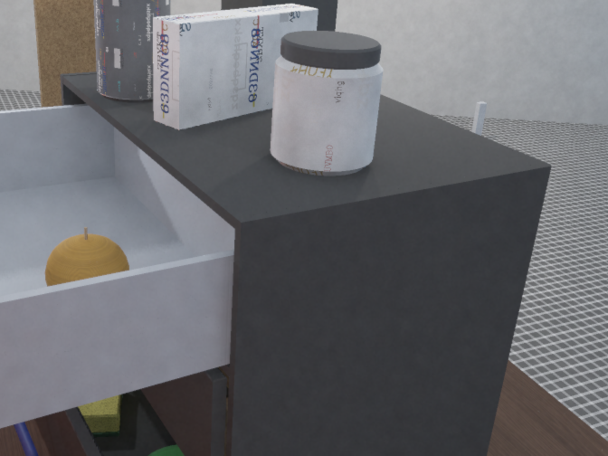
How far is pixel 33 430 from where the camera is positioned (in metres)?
0.854

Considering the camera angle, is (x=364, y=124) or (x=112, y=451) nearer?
(x=364, y=124)

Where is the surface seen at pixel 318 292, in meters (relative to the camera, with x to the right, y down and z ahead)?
(0.011, 0.049, 0.568)

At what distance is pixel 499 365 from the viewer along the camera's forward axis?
738 millimetres

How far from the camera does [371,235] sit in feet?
1.884

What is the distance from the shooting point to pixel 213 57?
2.224 ft

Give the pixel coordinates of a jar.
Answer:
[326,102]

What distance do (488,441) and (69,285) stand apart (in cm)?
49.2

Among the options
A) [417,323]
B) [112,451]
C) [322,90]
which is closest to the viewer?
[322,90]

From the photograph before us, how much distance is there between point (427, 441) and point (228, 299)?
0.291m

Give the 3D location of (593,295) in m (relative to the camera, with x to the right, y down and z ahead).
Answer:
(1.007, 0.235, 2.663)

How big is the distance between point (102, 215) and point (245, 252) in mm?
320

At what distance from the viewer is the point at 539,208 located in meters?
0.673

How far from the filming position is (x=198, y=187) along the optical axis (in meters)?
0.556

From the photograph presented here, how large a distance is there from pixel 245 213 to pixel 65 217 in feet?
1.077

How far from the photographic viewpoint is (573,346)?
2345 mm

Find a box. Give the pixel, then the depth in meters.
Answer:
(220, 61), 0.686 meters

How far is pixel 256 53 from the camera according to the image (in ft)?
2.357

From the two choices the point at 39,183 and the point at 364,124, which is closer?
the point at 364,124
